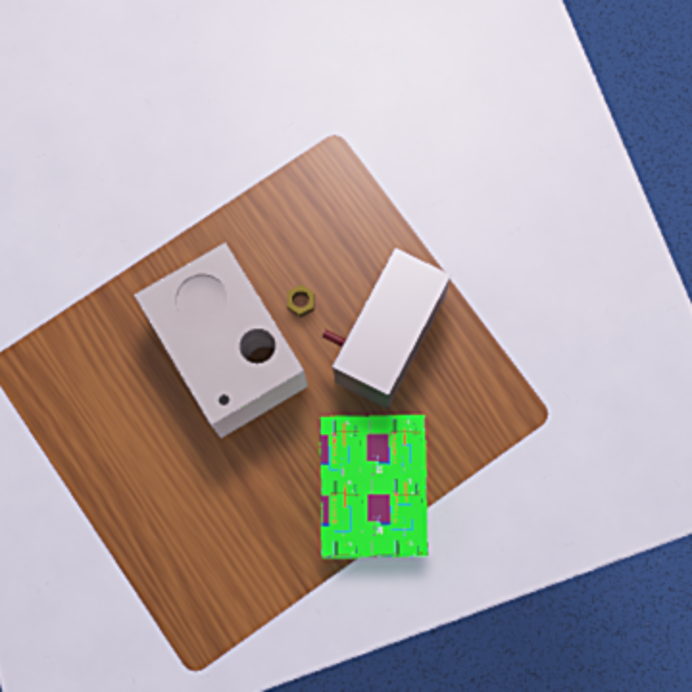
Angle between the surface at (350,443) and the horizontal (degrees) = 0
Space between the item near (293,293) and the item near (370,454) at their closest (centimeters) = 10.3
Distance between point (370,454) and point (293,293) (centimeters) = 17.4
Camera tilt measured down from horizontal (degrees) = 77
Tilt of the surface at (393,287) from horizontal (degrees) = 0
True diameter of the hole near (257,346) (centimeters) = 3.3
